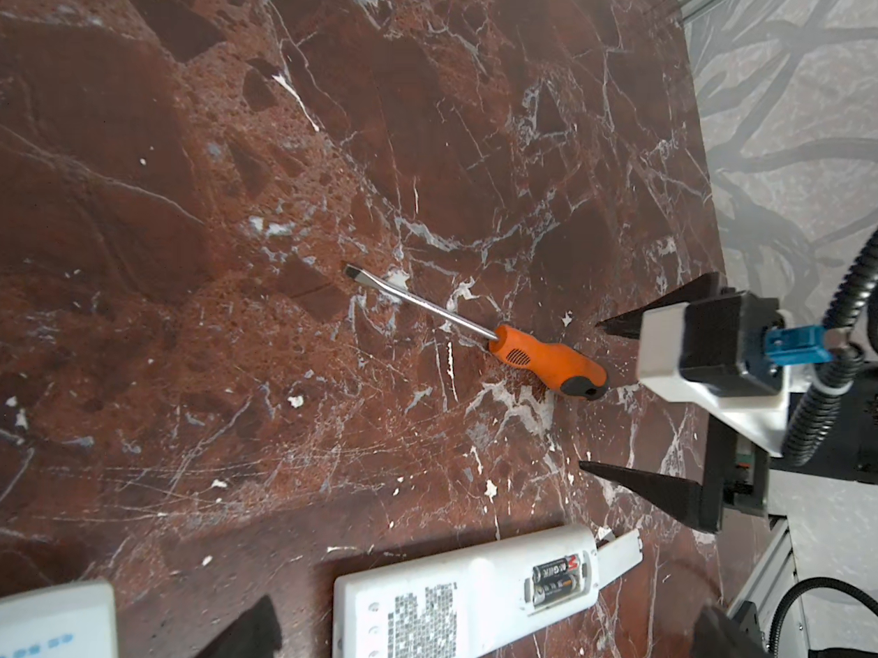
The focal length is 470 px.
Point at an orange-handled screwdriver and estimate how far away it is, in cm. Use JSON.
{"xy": [574, 375], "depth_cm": 30.9}
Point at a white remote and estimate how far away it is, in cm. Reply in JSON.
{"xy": [425, 614], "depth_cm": 21.6}
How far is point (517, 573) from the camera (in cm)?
26.0
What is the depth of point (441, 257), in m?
0.28
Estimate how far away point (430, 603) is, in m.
0.22
